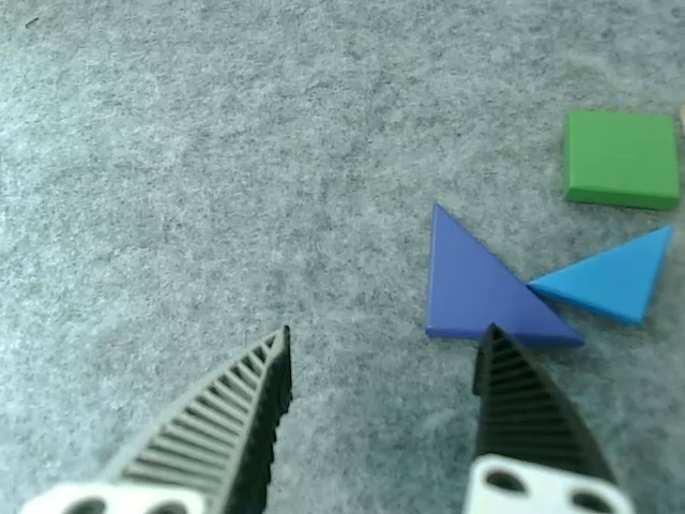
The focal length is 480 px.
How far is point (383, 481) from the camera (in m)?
0.140
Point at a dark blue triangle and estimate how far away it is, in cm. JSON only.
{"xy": [471, 289], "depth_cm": 14.0}
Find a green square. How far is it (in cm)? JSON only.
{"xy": [621, 156], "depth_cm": 14.7}
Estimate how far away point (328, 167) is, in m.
0.175
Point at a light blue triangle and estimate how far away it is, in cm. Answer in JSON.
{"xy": [610, 281], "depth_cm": 13.4}
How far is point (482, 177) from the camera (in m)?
0.164
